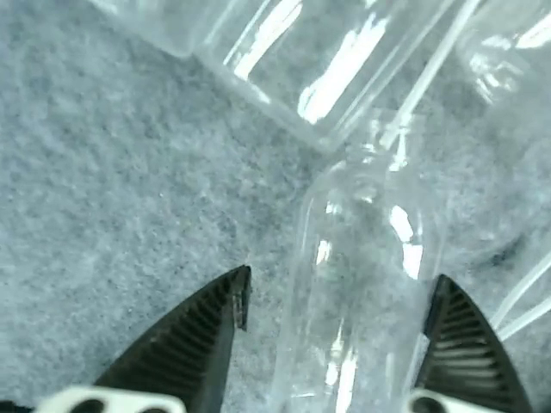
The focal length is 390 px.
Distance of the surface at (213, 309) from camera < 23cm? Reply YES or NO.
YES
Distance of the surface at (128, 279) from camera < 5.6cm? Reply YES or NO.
NO
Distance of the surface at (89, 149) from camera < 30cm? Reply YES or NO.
YES
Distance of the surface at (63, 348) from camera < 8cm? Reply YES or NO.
NO
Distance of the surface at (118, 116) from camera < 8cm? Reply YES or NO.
NO
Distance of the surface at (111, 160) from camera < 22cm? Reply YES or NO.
YES
